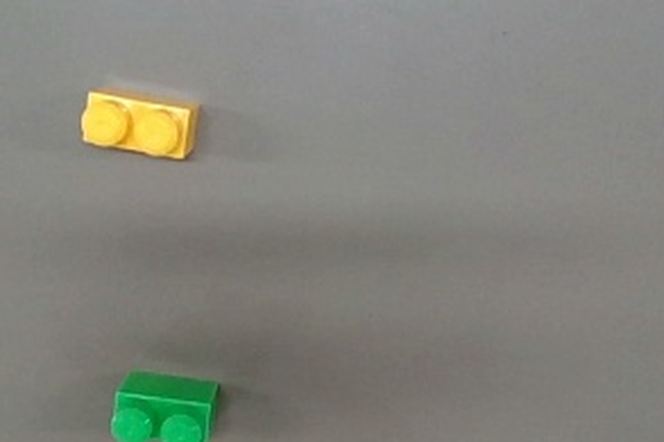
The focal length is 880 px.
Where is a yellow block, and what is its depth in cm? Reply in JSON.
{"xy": [157, 128], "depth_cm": 53.0}
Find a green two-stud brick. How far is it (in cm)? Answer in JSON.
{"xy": [157, 406], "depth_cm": 57.6}
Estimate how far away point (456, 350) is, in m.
0.609
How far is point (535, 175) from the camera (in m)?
0.581
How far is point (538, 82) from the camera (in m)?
0.567
